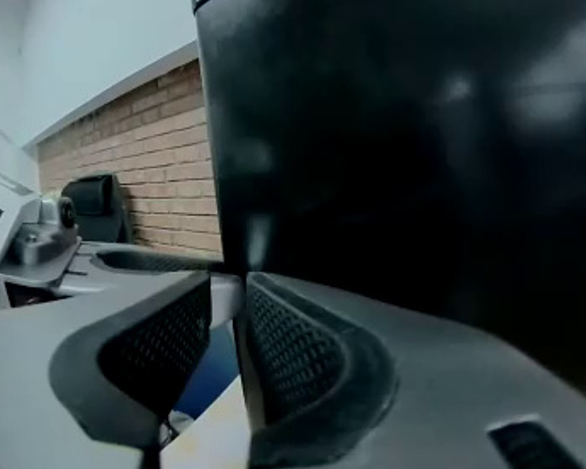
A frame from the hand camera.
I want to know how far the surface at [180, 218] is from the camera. About 86.0 centimetres.
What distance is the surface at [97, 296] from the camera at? About 6.8 centimetres.
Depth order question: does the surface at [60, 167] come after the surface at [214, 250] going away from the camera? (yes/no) Yes.
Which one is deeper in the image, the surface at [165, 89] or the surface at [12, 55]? The surface at [12, 55].
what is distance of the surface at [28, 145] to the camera About 127.1 centimetres.
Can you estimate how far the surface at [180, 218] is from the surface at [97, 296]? About 86.1 centimetres.
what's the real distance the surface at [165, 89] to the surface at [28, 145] About 170.2 centimetres.
